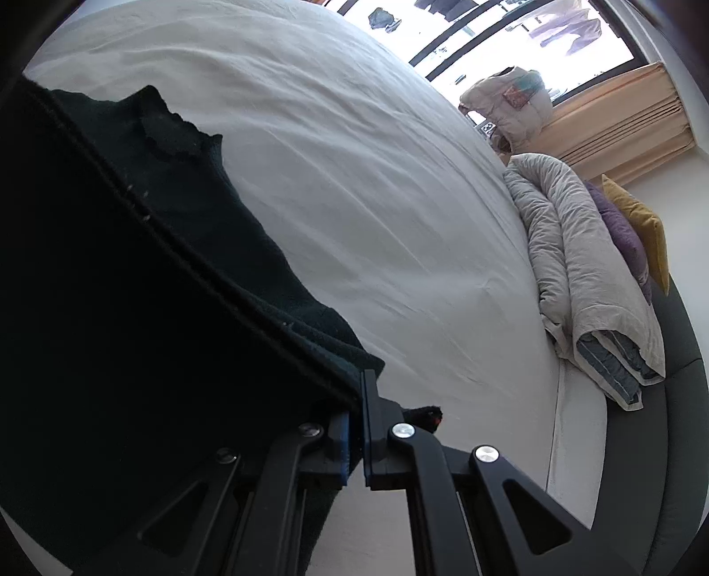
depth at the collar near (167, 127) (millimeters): 171
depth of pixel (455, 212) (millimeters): 466
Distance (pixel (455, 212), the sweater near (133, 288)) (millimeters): 486
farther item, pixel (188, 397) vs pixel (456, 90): pixel (456, 90)
